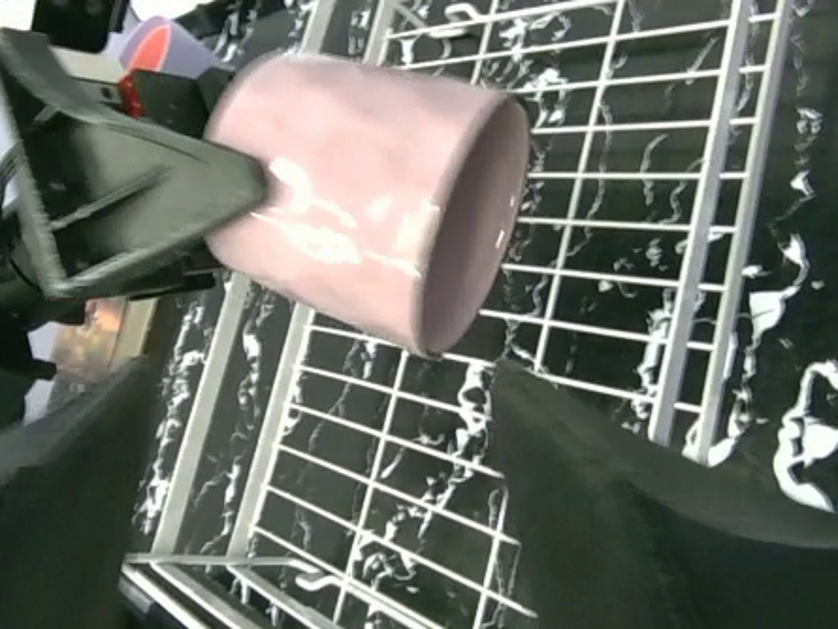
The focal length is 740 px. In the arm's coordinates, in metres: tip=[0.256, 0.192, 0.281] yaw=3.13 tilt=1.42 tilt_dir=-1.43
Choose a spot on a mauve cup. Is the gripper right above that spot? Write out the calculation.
Mauve cup: at (383, 225)
Spot straight below the gripper: (749, 525)
Offset right in the image: about -0.014 m
Offset up in the image: about 0.061 m
Image right, in the arm's axes = (cos(yaw), sin(yaw)) = (cos(3.13), sin(3.13)) = (-1.000, 0.012)
Image up, in the arm's axes = (-sin(yaw), cos(yaw)) = (-0.012, -1.000)
Move = offset right * image right + offset up * image up = -0.014 * (-1.000, 0.012) + 0.061 * (-0.012, -1.000) = (0.013, -0.061) m
Goal = tip + move = (0.256, 0.192) + (0.013, -0.061) = (0.269, 0.131) m
Length of the move = sqrt(0.013^2 + (-0.061)^2) = 0.062 m
Lined up (within 0.02 m)? 0.062 >= 0.02, so no
